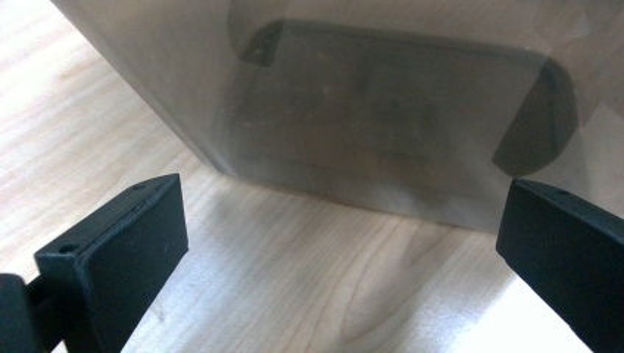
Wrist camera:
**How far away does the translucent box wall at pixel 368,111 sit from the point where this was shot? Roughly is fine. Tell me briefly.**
9 cm from the camera.

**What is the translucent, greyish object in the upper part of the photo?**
It appears to be a translucent plastic container.

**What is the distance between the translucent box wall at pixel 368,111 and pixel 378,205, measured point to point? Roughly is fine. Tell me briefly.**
Estimated: 6 cm.

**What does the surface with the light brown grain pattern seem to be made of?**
It seems to be made of wood or a wood-effect laminate.

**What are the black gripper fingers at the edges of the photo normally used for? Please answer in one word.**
Grasping

